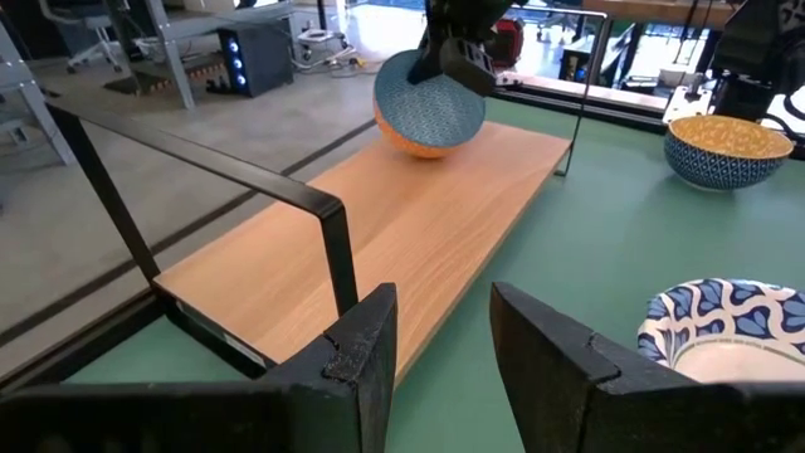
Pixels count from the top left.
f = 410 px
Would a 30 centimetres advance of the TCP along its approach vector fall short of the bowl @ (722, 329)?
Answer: No.
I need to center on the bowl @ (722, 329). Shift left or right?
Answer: right
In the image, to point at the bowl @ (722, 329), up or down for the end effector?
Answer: down
